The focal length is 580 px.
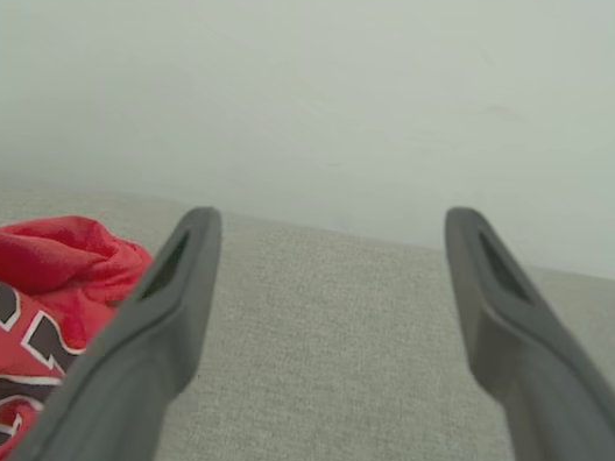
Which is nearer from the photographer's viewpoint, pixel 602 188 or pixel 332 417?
pixel 332 417

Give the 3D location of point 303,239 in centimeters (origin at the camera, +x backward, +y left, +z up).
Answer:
(-44.7, 0.3, -0.6)

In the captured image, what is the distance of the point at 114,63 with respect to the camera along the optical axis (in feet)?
2.01

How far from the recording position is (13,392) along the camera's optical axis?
0.699ft

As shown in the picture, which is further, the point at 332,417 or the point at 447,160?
the point at 447,160

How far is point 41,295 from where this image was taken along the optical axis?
27.1 centimetres

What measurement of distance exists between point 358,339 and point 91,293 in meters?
0.15

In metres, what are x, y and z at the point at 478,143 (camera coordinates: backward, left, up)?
(-0.592, -0.183, 0.093)

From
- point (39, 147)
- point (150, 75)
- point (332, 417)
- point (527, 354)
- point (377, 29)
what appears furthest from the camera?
point (39, 147)

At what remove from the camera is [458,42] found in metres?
0.55

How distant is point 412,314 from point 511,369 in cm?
29.4

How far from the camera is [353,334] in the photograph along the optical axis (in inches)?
13.36

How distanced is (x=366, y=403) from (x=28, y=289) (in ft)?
0.57

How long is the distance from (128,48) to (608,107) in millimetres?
506

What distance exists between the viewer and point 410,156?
610 millimetres

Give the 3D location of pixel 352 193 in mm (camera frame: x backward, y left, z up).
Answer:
(-641, -52, 43)

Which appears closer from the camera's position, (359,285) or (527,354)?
(527,354)

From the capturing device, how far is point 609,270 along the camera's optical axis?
635 mm

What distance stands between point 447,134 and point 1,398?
0.49 metres

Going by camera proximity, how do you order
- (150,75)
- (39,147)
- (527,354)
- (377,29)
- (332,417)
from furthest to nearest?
(39,147) > (150,75) > (377,29) > (332,417) > (527,354)

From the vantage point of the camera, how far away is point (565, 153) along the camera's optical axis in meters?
0.58

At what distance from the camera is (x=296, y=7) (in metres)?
0.56
